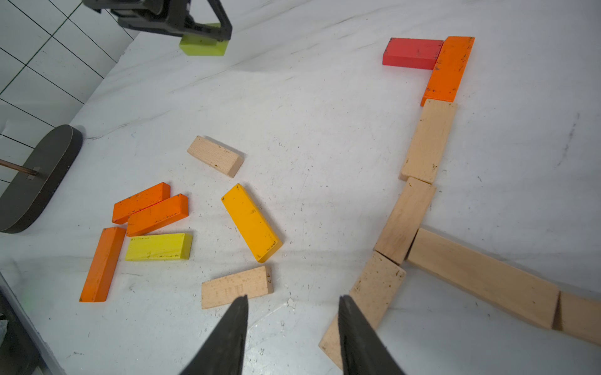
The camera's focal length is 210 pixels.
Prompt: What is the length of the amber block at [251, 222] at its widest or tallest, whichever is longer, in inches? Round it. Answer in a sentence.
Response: At its longest, the amber block at [251, 222] measures roughly 4 in.

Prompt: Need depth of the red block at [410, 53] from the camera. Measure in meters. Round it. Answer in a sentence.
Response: In this image, the depth of the red block at [410, 53] is roughly 0.26 m.

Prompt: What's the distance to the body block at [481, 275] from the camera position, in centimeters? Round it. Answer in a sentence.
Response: The distance between the lens and the body block at [481, 275] is 16 cm.

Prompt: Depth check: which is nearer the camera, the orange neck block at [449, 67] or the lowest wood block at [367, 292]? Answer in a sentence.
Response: Between the orange neck block at [449, 67] and the lowest wood block at [367, 292], the one more in the foreground is the lowest wood block.

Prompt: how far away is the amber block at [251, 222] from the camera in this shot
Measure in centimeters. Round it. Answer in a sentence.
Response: The estimated depth of the amber block at [251, 222] from the camera is 23 cm.

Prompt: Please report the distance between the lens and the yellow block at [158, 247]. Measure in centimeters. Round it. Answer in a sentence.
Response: From the lens, the yellow block at [158, 247] is about 26 cm away.

